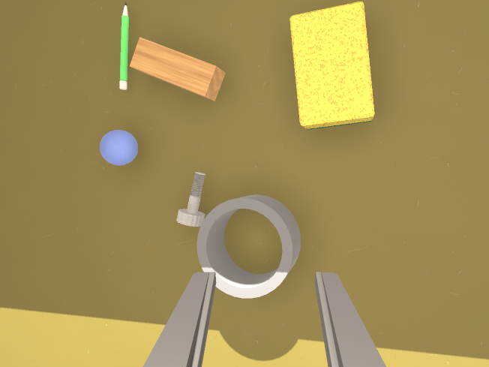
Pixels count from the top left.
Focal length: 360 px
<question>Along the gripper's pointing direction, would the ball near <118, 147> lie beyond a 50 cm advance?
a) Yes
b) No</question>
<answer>b</answer>
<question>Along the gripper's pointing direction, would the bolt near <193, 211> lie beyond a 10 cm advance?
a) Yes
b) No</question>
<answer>a</answer>
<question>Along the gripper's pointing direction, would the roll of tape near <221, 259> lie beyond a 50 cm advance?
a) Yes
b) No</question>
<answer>b</answer>
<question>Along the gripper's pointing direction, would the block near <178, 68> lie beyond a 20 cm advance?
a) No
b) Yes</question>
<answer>b</answer>
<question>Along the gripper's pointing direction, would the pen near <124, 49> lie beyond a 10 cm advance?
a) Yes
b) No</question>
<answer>a</answer>
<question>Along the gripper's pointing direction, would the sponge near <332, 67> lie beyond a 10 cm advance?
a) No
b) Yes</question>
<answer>b</answer>
